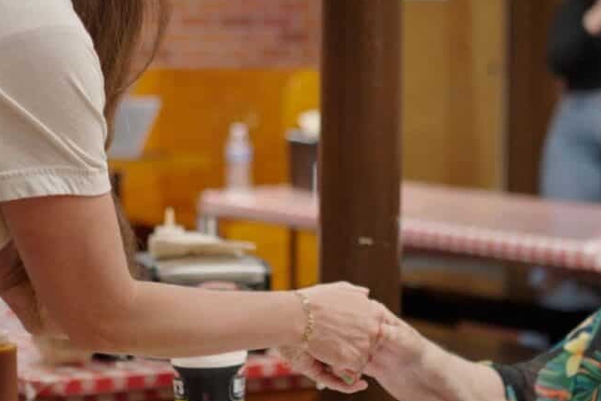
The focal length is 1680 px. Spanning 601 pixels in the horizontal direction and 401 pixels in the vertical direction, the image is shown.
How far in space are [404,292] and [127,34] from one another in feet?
12.6

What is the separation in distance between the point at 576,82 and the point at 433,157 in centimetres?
252

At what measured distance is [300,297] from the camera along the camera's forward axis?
2003mm

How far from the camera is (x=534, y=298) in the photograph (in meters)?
5.12

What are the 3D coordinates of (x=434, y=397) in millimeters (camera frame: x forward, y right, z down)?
(2478, 198, 291)

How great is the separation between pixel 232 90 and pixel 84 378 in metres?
5.31

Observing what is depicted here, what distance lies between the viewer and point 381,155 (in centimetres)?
265

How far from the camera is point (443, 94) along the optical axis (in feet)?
29.2

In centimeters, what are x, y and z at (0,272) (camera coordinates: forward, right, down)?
(205, -36, 9)

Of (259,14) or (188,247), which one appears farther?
(259,14)

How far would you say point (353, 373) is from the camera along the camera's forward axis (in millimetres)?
2259

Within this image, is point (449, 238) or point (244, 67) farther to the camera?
point (244, 67)

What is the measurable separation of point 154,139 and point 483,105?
79.3 inches

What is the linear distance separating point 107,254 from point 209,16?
6476 millimetres

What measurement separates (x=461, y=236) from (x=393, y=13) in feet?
8.59

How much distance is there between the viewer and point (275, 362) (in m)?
3.00

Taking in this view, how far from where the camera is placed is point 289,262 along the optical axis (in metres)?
6.01

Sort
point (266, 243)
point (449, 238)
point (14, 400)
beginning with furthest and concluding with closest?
point (266, 243) > point (449, 238) > point (14, 400)

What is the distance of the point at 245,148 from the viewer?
6.78m

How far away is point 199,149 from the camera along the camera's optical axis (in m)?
7.98

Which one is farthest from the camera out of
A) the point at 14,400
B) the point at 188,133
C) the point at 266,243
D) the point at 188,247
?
the point at 188,133

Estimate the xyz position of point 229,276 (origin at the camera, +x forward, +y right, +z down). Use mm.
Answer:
(2973, -125, 134)

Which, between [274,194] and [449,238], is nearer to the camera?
[449,238]
